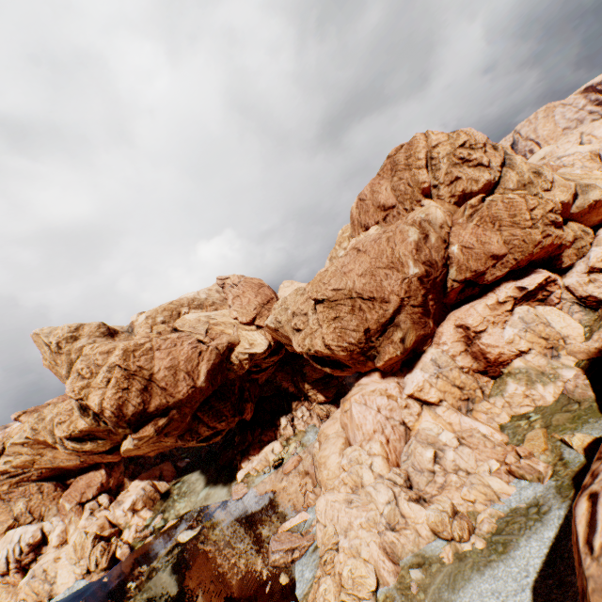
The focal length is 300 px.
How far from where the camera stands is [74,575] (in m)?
56.5

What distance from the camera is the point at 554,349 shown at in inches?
1367

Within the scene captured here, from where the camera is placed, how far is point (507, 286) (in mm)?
37219

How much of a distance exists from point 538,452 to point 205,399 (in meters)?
50.2

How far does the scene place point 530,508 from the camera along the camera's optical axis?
21.7m

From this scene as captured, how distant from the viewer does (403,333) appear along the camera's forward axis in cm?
3512

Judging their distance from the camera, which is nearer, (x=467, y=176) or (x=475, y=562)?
(x=475, y=562)

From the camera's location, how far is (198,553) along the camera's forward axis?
43.3 metres

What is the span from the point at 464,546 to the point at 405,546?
425 centimetres

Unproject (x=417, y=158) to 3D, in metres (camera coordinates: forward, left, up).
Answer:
(42.12, -16.26, 19.94)

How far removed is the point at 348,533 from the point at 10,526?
83144 millimetres

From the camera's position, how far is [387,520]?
24641 mm

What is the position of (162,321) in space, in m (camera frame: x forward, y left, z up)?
(61.03, 28.13, -4.10)

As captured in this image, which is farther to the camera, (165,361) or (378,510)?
(165,361)

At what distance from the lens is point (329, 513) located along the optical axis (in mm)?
26531

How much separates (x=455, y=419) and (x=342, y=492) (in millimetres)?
14785

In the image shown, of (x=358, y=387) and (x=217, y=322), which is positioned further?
(x=217, y=322)

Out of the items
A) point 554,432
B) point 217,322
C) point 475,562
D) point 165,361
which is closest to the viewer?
point 475,562

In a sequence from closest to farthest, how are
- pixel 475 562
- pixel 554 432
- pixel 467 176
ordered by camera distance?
pixel 475 562
pixel 554 432
pixel 467 176

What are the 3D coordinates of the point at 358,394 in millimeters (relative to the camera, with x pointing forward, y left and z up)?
(34656, -6660, -10776)

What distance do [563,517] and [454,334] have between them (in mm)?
20630

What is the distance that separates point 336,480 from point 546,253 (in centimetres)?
3820

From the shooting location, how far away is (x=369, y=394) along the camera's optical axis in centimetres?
3525
